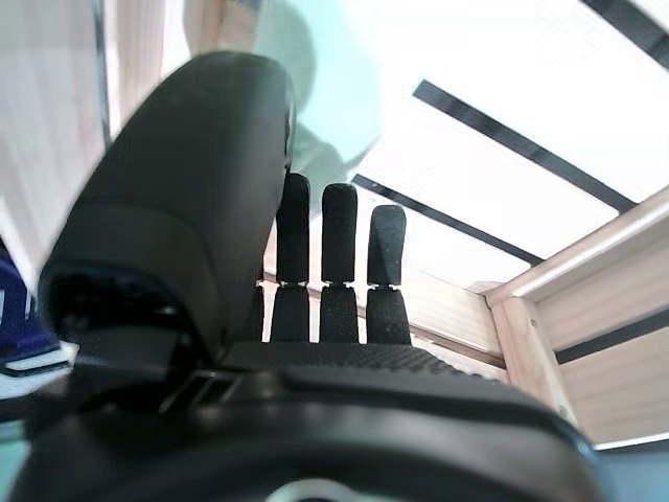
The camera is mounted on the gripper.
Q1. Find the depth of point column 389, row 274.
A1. 132mm

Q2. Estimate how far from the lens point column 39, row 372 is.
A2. 513mm

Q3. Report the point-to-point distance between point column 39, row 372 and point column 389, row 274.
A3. 634mm

